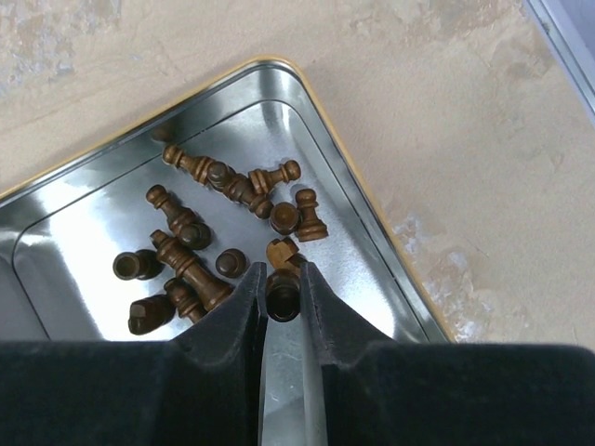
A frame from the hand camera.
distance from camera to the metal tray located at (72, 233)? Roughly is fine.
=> 22 centimeters
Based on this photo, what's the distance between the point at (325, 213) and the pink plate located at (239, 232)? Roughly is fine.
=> not in this picture
